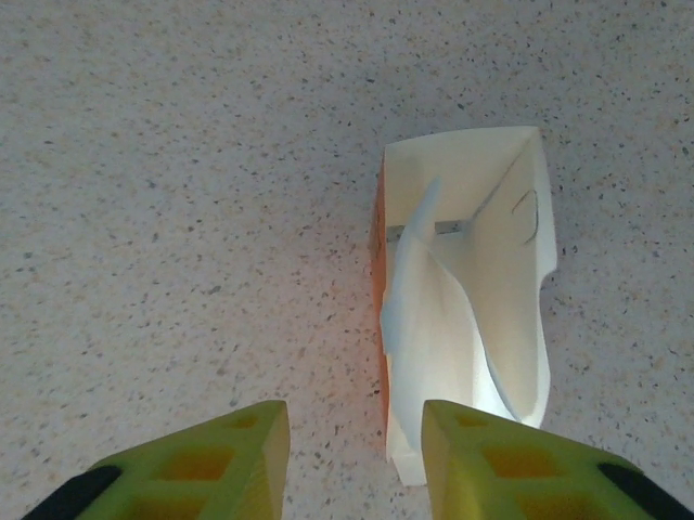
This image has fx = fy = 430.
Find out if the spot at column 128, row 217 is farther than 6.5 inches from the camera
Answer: yep
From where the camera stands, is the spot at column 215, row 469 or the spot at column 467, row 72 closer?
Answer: spot at column 215, row 469
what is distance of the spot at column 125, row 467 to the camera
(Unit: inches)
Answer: 2.5
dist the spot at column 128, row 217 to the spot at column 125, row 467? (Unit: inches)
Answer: 8.2
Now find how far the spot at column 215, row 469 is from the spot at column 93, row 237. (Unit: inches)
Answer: 8.4
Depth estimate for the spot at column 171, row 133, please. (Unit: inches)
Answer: 10.0
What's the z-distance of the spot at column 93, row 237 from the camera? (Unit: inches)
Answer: 9.4
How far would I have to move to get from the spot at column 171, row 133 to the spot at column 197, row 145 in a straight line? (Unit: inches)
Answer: 0.7
